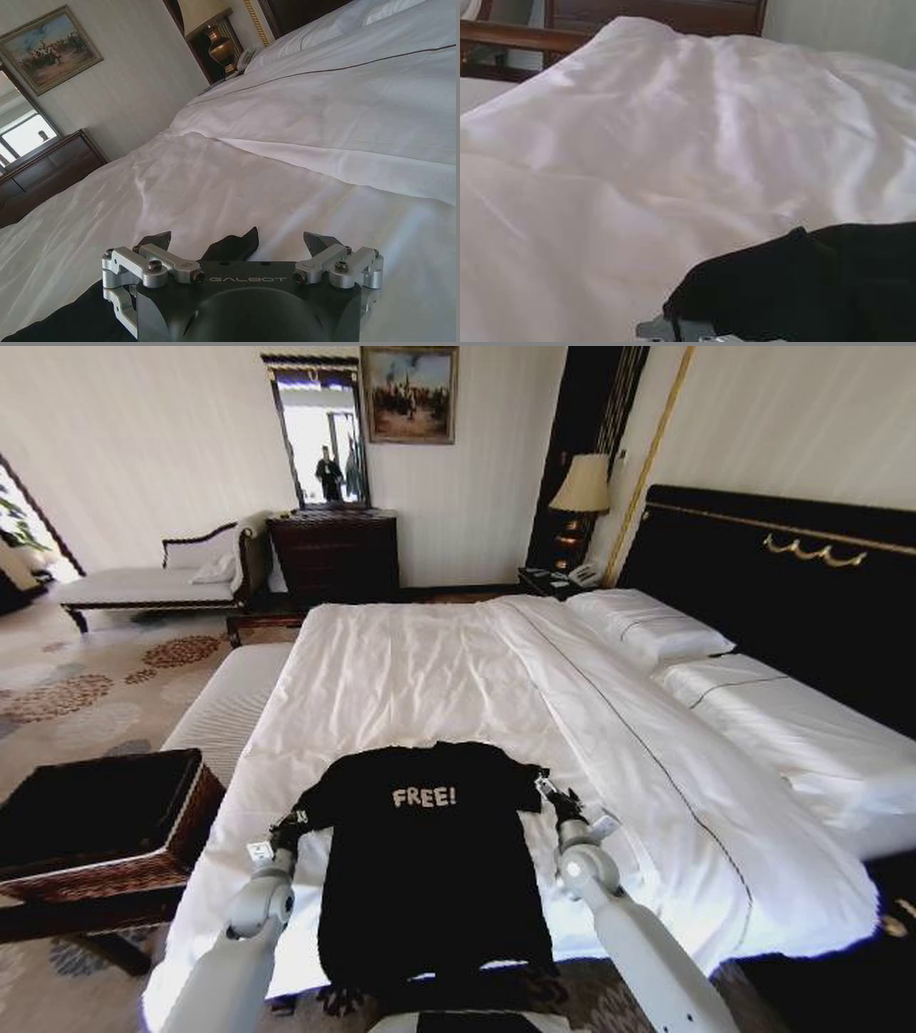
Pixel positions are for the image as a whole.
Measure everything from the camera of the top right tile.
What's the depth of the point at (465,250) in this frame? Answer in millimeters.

The point at (465,250) sits about 247 mm away.

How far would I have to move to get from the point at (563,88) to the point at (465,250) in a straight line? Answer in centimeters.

I'd say 38.3 cm.

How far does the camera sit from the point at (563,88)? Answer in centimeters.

The point at (563,88) sits about 60.7 cm away.

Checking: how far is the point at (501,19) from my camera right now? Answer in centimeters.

I'd say 275.5 cm.

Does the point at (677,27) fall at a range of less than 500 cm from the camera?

yes

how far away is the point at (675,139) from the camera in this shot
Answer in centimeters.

The depth is 54.5 cm.

